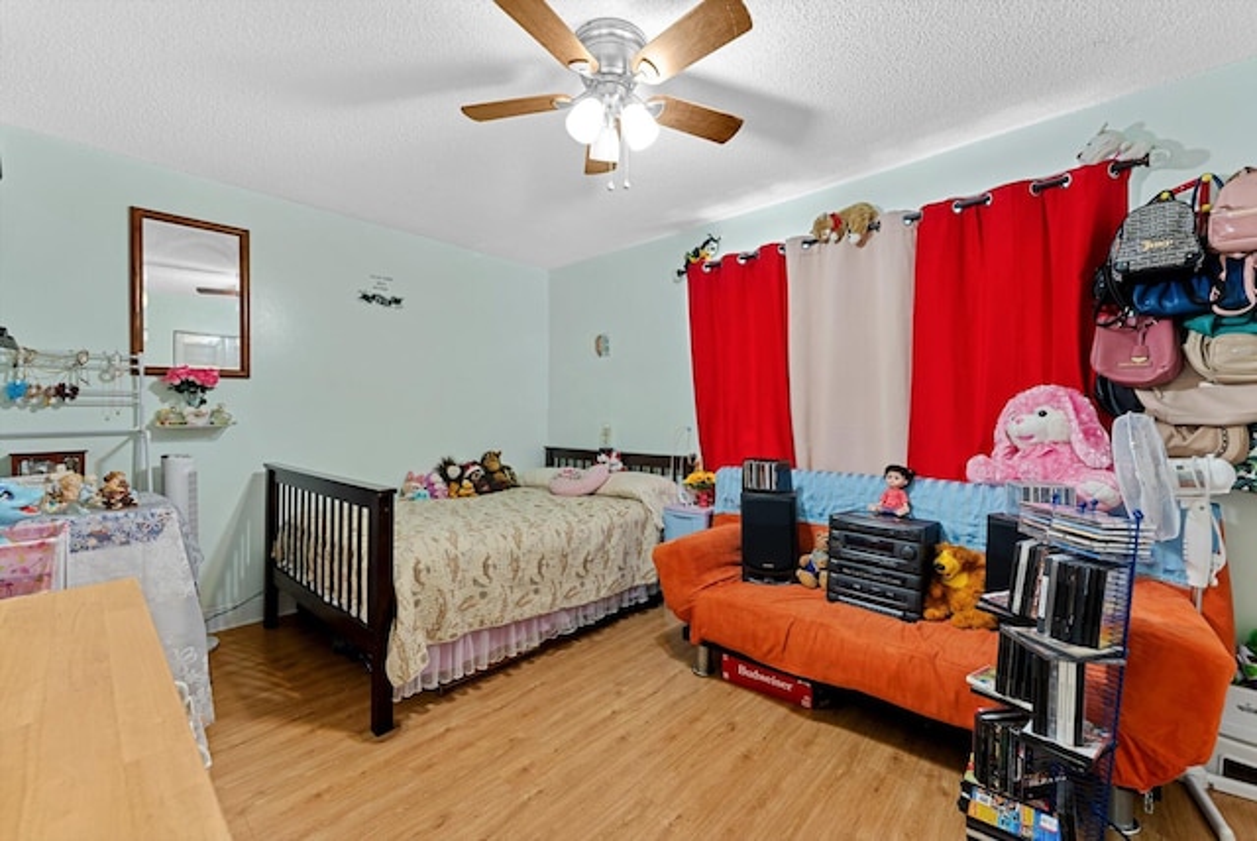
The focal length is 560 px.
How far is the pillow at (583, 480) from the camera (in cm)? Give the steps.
Endpoints: (549, 484), (609, 477)
True size ≈ 38.7 cm
Size in the image = √((609 - 549)² + (484 - 477)²) = 60 px
Depth = focal length × true size / size in the image = 560 × 38.7 / 60 = 361.2 cm
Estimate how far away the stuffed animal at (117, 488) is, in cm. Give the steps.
Endpoints: (116, 470), (116, 509)
True size ≈ 15.1 cm
Size in the image = 509 - 470 = 39 px
Depth = focal length × true size / size in the image = 560 × 15.1 / 39 = 216.8 cm
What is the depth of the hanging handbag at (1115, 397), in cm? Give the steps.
Endpoints: (1093, 392), (1144, 411)
True size ≈ 19.5 cm
Size in the image = √((1144 - 1093)² + (411 - 392)²) = 54 px
Depth = focal length × true size / size in the image = 560 × 19.5 / 54 = 202.2 cm
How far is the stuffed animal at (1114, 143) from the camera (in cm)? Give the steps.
Endpoints: (1076, 154), (1153, 145)
True size ≈ 28.8 cm
Size in the image = √((1153 - 1076)² + (154 - 145)²) = 78 px
Depth = focal length × true size / size in the image = 560 × 28.8 / 78 = 206.8 cm
